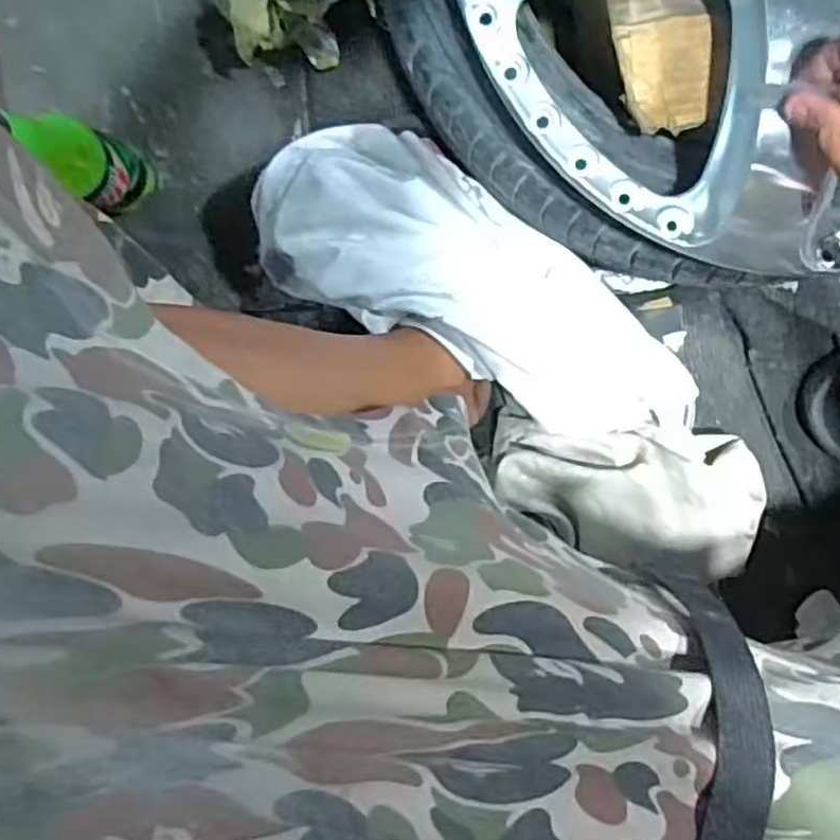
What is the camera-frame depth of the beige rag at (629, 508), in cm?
58.6
